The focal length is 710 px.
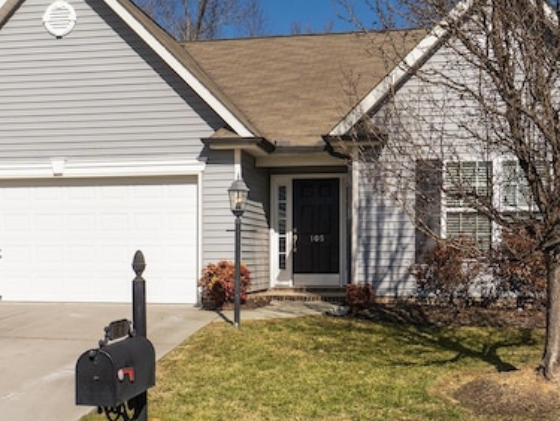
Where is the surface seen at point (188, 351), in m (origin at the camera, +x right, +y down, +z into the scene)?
(-1.10, 1.70, 8.61)

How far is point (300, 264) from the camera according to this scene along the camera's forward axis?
1354 centimetres

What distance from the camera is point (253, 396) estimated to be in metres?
6.76

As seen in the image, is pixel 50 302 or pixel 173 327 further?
pixel 50 302

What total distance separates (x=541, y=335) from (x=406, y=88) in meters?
4.42

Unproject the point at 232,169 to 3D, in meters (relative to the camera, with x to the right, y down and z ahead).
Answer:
(-0.80, -0.69, 11.93)

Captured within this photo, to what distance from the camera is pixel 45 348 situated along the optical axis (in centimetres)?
885

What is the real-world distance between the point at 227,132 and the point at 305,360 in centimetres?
488

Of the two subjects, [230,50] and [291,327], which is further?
[230,50]

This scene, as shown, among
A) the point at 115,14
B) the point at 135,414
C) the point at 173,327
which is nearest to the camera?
the point at 135,414

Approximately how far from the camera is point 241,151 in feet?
39.1

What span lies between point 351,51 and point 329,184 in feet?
11.5

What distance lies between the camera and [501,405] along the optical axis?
20.3 feet

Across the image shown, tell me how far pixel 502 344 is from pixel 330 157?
4.98 metres

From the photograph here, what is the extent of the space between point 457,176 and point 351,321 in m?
4.49

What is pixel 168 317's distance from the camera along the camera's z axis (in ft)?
35.9

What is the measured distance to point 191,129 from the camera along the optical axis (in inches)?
481

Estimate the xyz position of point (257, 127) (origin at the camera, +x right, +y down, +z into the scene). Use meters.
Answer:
(-0.41, -1.51, 12.89)

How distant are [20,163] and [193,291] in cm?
390

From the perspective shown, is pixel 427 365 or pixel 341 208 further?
pixel 341 208

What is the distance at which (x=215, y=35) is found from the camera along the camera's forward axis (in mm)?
34447

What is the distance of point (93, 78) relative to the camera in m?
12.5

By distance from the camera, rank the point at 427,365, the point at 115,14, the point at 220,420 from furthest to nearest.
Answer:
1. the point at 115,14
2. the point at 427,365
3. the point at 220,420
